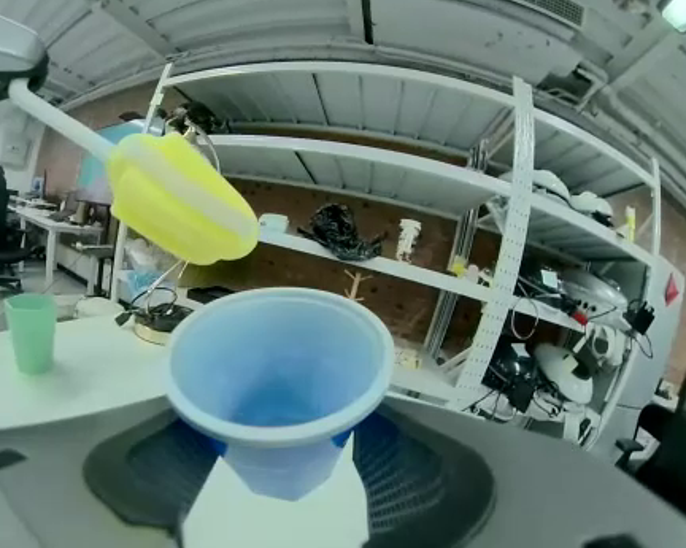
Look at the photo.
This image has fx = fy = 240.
I need to know if the brush at (181, 199) is closer than 6 inches to the camera. Write 1 for yes and 0 for no.
1
What is the direct line distance between the brush at (181, 199) and pixel (435, 323)? No need to be exact.
They're about 65 inches apart.
Camera distance of pixel (83, 219)? No need to be exact.
Roughly 63 inches from the viewpoint.
what is distance of pixel (435, 323) to the camera
No need to be exact.
It's about 61 inches away.
Are the camera and pixel (145, 386) separated by more than 5 inches? Write 1 for yes and 0 for no.
1
